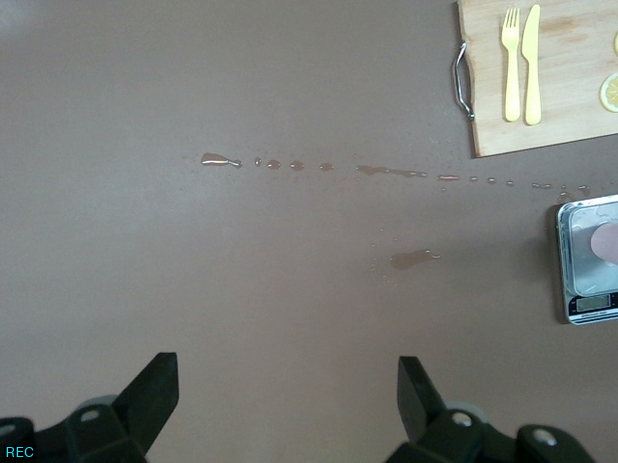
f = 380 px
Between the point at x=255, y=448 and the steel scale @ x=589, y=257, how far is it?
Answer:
25in
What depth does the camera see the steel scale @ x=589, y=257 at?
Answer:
23in
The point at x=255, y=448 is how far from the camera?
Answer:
26in
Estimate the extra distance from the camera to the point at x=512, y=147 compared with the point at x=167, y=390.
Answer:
17in
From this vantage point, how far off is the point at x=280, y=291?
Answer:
24in
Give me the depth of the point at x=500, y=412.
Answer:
25in
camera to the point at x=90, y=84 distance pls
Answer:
22in
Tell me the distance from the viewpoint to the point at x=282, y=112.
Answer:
23in
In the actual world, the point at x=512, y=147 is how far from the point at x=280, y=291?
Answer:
17in
